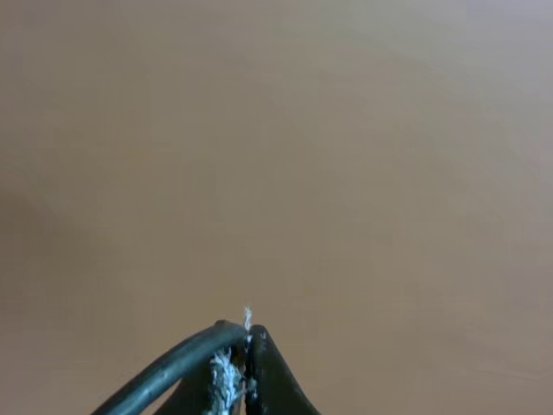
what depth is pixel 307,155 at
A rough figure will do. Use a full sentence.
The camera's distance to pixel 307,155 comes out to 23 cm.
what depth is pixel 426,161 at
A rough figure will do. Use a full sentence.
The camera's distance to pixel 426,161 comes out to 25 cm.
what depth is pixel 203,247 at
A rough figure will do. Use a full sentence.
The camera's distance to pixel 203,247 comes out to 26 cm.
